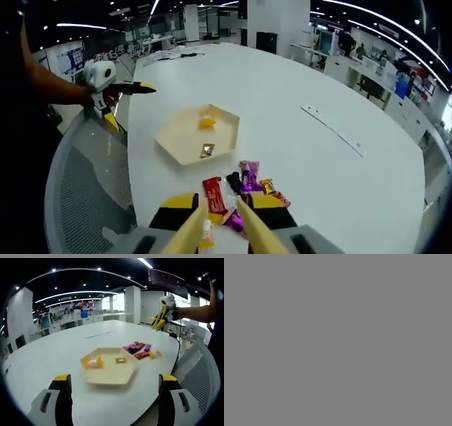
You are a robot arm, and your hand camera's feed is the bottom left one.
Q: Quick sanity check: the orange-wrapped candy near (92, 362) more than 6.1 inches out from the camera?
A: yes
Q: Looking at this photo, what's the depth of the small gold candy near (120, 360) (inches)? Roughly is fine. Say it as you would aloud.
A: twelve inches
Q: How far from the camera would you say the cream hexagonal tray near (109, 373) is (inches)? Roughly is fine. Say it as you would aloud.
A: ten inches
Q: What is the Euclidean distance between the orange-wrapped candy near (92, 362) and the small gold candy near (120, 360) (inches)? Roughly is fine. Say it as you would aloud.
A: four inches
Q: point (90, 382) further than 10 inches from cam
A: no
